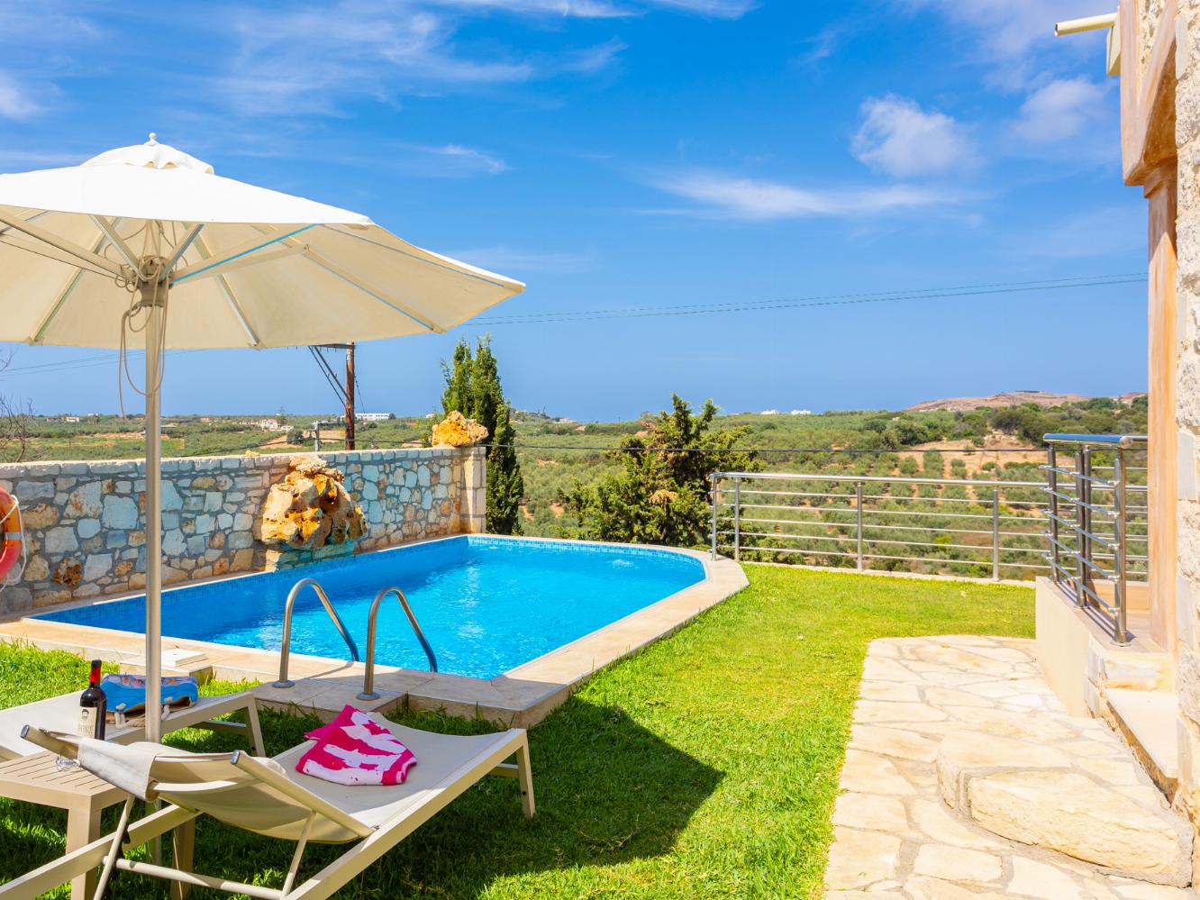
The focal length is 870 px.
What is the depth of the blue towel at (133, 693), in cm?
327.9
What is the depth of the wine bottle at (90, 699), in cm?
282.0
